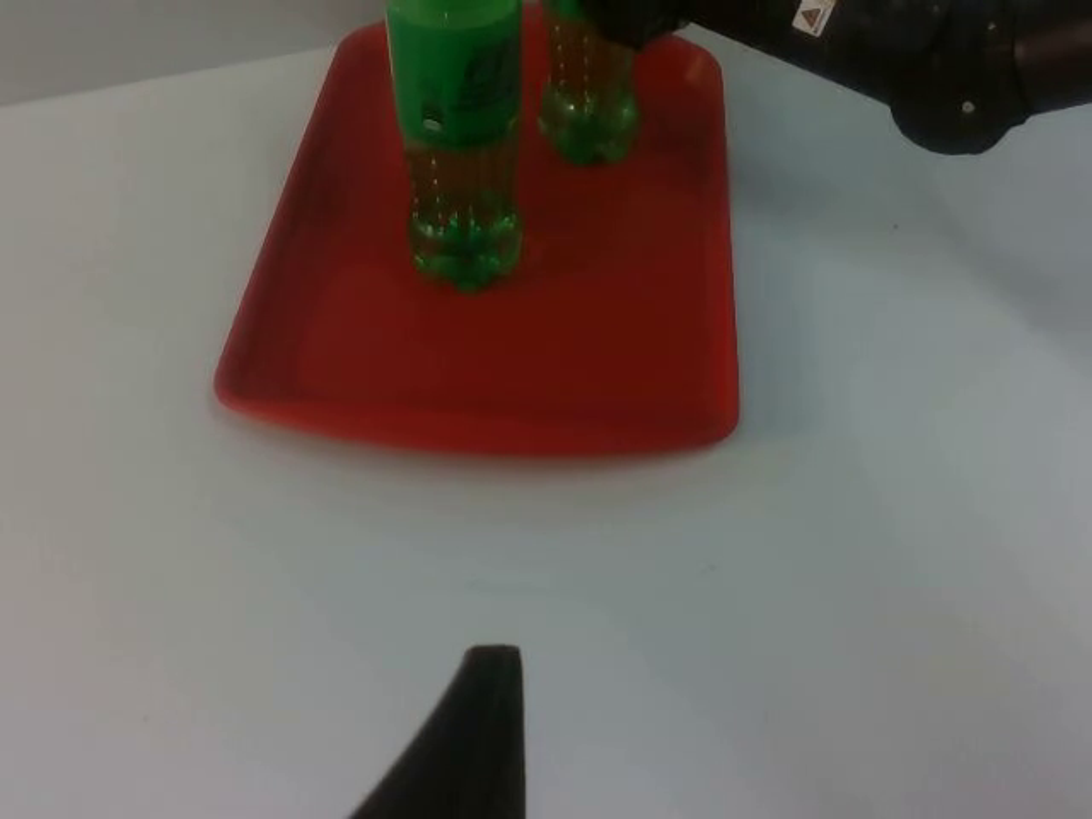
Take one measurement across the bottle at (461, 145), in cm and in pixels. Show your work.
Actual size ≈ 5.3 cm
Endpoints: (405, 145), (516, 145)
Size in the image = 516 - 405 = 111 px
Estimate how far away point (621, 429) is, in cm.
48.5
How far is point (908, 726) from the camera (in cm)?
41.7
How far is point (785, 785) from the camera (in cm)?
40.0
